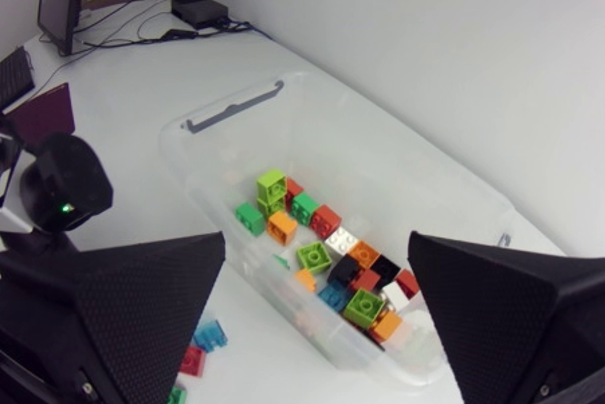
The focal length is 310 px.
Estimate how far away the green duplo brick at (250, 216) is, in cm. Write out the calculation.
Actual span ~ 4.2 cm
Edges: (240, 206), (264, 230)
Span in the image = sqrt((264 - 240)**2 + (230 - 206)**2) = 34 px
Depth = focal length * actual span / span in the image = 310 * 4.2 / 34 = 38.3 cm
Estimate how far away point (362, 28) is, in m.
0.593
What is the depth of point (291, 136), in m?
0.374
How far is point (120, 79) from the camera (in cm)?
58.9
